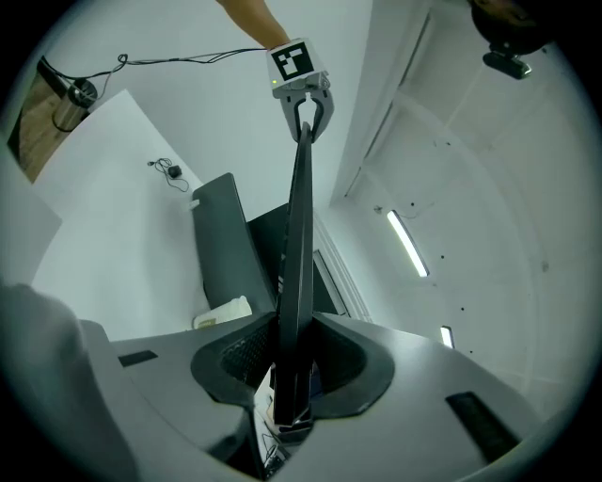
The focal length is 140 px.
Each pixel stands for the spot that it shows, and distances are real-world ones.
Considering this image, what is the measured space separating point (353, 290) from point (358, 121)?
3257 mm

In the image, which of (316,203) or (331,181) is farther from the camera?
(316,203)

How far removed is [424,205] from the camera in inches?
79.65

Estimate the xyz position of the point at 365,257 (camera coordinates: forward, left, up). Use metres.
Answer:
(3.287, -1.620, -0.416)

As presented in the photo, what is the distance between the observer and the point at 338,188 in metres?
3.214

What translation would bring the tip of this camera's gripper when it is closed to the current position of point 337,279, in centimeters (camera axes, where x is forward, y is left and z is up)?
(317.8, -91.6, -87.4)

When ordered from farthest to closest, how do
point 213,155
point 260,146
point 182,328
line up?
1. point 260,146
2. point 213,155
3. point 182,328

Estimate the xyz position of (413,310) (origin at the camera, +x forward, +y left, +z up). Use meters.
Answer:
(2.763, -2.831, -1.730)

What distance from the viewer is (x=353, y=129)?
1773 millimetres

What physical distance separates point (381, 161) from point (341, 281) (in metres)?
2.797

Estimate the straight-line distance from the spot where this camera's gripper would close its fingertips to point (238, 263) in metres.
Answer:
0.470

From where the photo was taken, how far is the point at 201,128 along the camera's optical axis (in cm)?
87.4

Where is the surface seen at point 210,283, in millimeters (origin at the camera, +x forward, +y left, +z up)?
(503, 356, -173)

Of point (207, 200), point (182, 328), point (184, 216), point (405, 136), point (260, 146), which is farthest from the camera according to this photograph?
point (405, 136)

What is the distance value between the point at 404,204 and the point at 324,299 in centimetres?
286.8

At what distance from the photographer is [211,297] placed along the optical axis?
487 millimetres

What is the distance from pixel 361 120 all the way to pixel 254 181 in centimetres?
184.1

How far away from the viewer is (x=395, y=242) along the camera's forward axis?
2.883 meters

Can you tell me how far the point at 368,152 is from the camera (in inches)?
99.53

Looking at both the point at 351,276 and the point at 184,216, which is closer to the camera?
the point at 184,216

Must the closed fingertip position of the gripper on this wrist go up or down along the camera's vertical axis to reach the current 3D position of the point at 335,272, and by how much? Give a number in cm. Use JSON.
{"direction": "down", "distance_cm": 71.7}

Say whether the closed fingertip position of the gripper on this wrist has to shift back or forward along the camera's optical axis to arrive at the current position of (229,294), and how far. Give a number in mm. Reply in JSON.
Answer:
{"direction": "forward", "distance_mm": 380}

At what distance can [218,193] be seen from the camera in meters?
0.622

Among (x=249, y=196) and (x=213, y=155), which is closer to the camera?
(x=213, y=155)

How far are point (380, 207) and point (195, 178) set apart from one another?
2897 millimetres

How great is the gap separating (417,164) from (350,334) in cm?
301.3

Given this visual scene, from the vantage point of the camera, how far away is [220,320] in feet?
1.127
